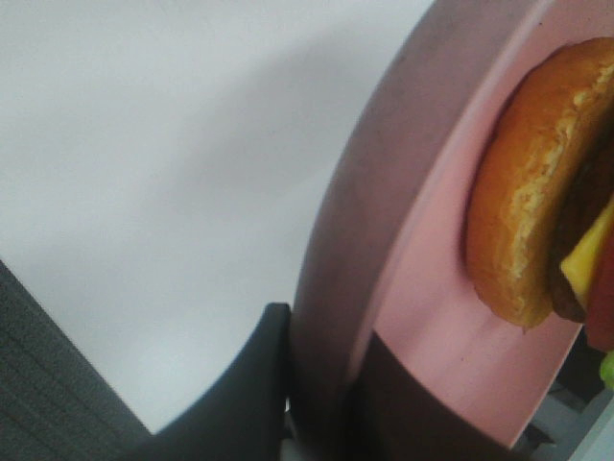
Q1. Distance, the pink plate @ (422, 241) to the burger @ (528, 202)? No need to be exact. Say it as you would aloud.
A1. Three centimetres.

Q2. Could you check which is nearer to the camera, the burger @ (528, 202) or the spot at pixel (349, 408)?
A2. The spot at pixel (349, 408).

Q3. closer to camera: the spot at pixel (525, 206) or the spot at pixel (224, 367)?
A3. The spot at pixel (525, 206).

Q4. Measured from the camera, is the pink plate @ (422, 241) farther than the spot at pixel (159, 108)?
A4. No.

